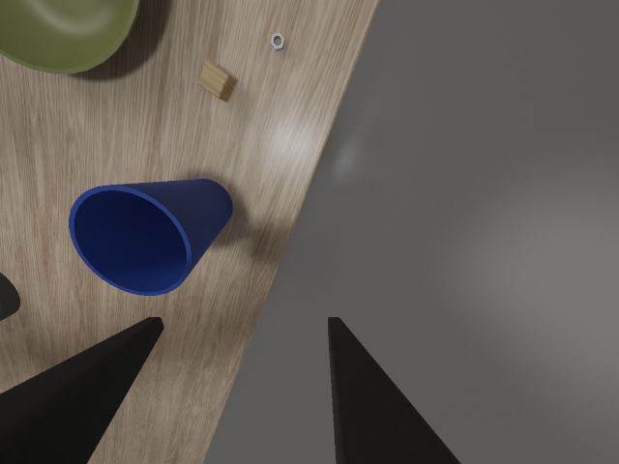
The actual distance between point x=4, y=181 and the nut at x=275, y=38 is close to 312 mm.
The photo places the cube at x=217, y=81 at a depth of 173 mm.
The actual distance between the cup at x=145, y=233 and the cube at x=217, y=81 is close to 134 mm.
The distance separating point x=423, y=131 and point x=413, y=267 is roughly 556 mm.
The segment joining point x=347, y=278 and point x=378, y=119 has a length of 667 mm.
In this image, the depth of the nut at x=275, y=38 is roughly 174 mm.
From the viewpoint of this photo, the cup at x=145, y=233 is 184 mm away.
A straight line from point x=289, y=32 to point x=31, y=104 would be 243 mm long.
